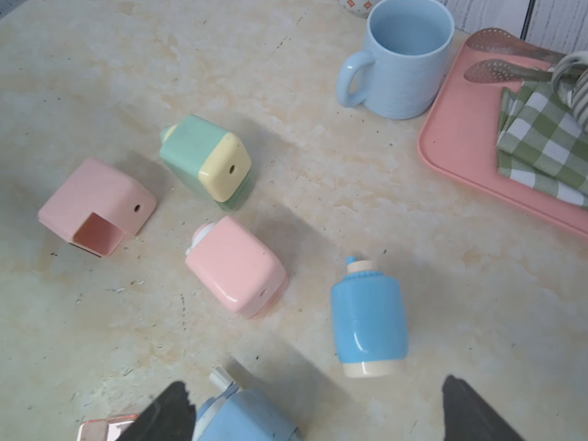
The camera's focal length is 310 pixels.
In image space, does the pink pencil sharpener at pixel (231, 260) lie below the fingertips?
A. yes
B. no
B

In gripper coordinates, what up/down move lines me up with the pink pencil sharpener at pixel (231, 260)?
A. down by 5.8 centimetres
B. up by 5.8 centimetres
A

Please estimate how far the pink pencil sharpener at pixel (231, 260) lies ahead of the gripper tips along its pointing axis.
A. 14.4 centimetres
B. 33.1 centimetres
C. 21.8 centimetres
A

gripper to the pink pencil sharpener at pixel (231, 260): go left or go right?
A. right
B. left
B

